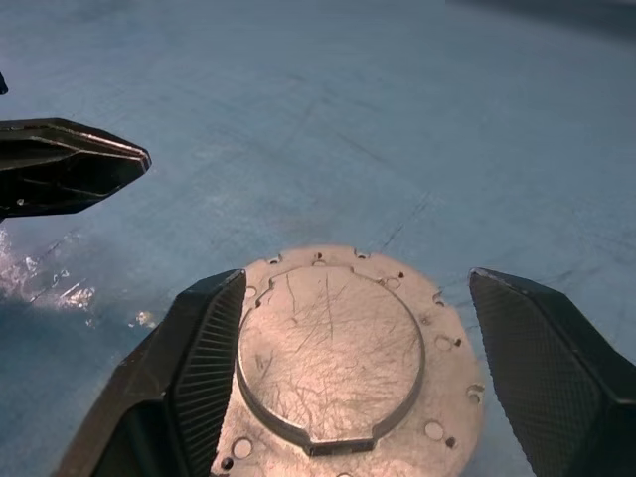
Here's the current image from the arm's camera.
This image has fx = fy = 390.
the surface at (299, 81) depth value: 33.5 centimetres
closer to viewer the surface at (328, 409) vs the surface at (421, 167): the surface at (328, 409)
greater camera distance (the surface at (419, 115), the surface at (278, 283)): the surface at (419, 115)
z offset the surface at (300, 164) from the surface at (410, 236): 4.1 centimetres
